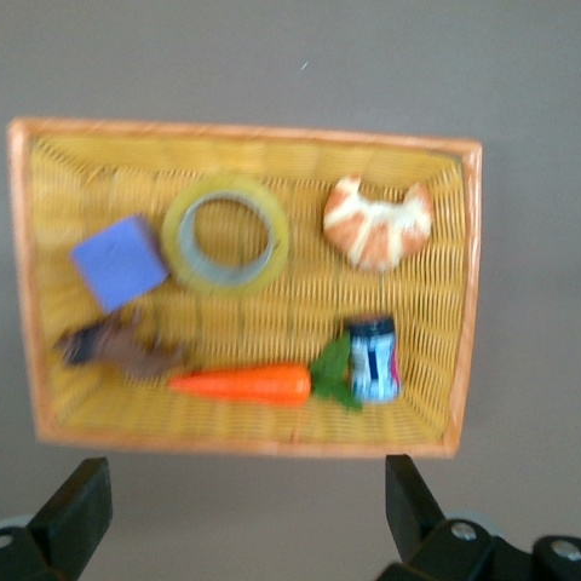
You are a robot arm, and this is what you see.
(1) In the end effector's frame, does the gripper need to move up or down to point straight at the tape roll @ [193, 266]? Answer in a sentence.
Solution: For pointing at the tape roll @ [193, 266], the required vertical shift in the gripper's own frame is up.
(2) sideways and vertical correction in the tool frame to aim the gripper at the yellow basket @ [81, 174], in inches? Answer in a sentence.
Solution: The sideways and vertical offset from the gripper's axis to the yellow basket @ [81, 174] is 6.6 in left and 5.4 in up.
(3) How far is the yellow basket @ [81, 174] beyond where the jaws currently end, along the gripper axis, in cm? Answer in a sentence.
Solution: Along where the gripper points, the separation between its tips and the yellow basket @ [81, 174] is 28.3 cm.
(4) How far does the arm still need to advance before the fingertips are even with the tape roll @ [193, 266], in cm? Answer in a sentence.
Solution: Moving straight along its axis, the tool tip reaches the level of the tape roll @ [193, 266] after 27.0 cm.
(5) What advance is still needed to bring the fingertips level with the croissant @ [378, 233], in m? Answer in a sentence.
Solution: To be level with the croissant @ [378, 233], the gripper must still advance 0.269 m.
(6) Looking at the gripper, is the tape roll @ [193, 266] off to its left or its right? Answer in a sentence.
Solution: To grasp the tape roll @ [193, 266], the jaws have to slide left.
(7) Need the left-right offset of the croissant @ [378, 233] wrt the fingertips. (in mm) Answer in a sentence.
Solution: To line the gripper up with the croissant @ [378, 233], it needs to move 102 mm right.
